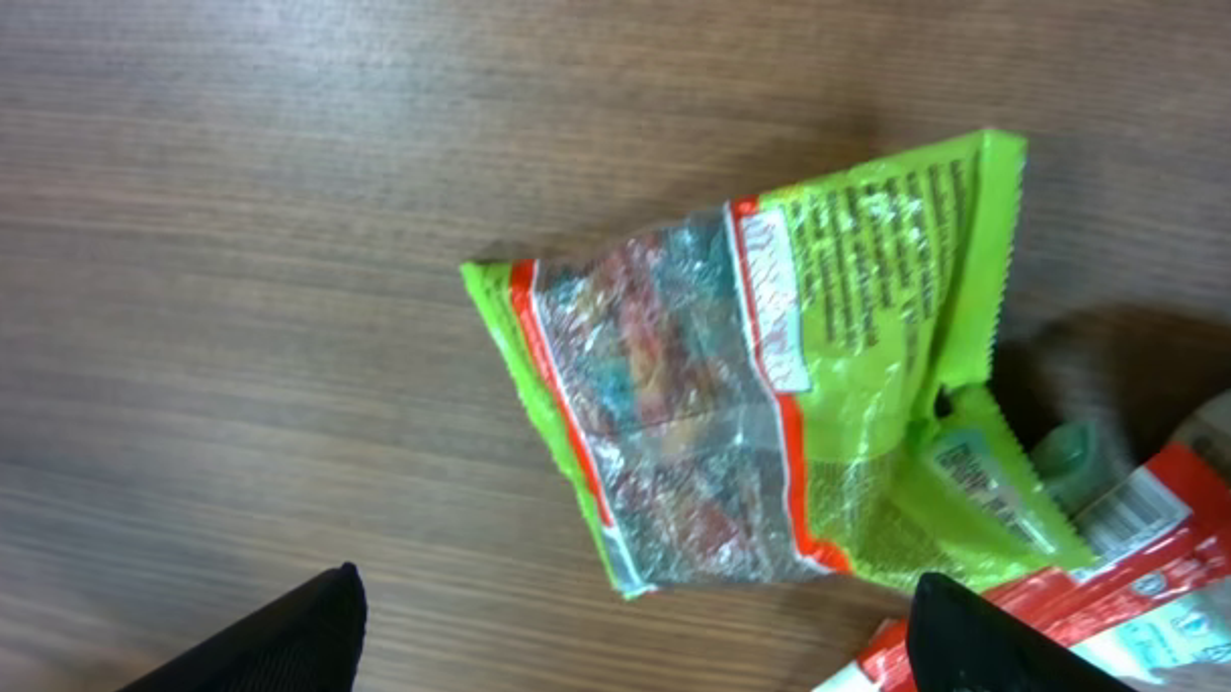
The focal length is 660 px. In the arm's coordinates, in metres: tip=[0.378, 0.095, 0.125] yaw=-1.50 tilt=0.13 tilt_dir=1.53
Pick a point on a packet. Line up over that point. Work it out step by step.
Packet: pixel (737, 355)
Spot straight below the gripper: (686, 337)
Gap right in the image ≈ 0.015 m
Gap up in the image ≈ -0.002 m
Image right, in the arm's axes = (cos(yaw), sin(yaw)) = (cos(-1.50), sin(-1.50)) = (0.071, -0.997)
Image up, in the arm's axes = (-sin(yaw), cos(yaw)) = (0.997, 0.071)
Move = gap right × image right + gap up × image up = 0.015 × (0.071, -0.997) + (-0.002) × (0.997, 0.071) = (-0.001, -0.015) m
Goal = tip + move = (0.378, 0.095) + (-0.001, -0.015) = (0.377, 0.080) m
Length of the move = √((-0.001)² + (-0.015)²) = 0.015 m
Lined up before the move (within 0.02 m)? 0.015 < 0.02, so yes
